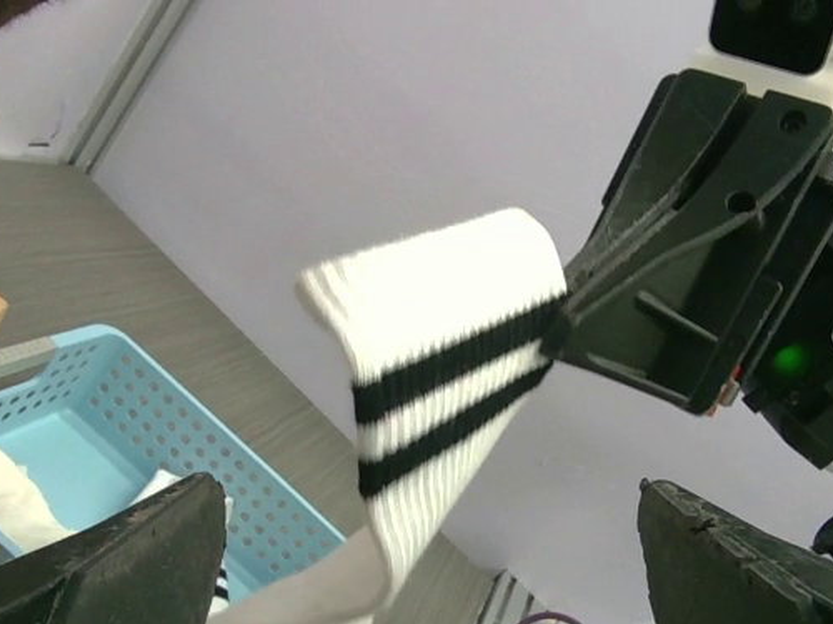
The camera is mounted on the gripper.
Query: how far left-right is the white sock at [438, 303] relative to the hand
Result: 0.002 m to the right
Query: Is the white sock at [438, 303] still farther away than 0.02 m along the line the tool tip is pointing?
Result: Yes
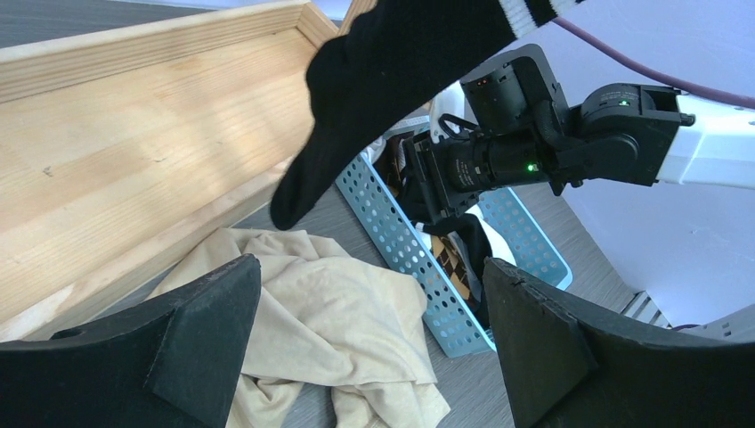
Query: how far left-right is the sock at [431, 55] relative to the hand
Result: 0.027 m to the right
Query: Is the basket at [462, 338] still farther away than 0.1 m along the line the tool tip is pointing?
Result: No
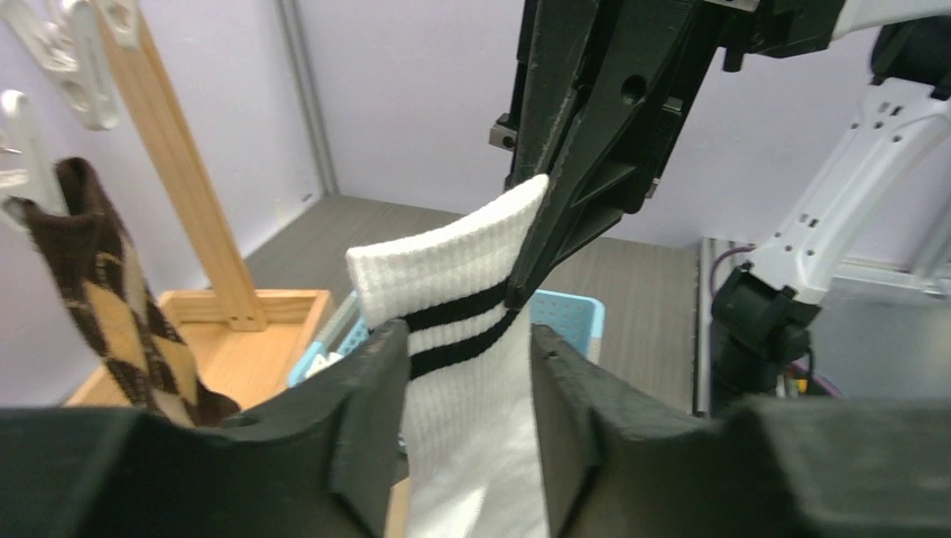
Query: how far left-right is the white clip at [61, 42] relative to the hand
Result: 0.164 m to the left
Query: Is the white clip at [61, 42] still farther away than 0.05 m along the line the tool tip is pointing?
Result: Yes
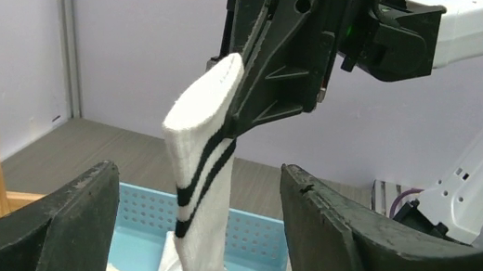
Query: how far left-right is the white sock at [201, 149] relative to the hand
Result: 0.001 m to the right
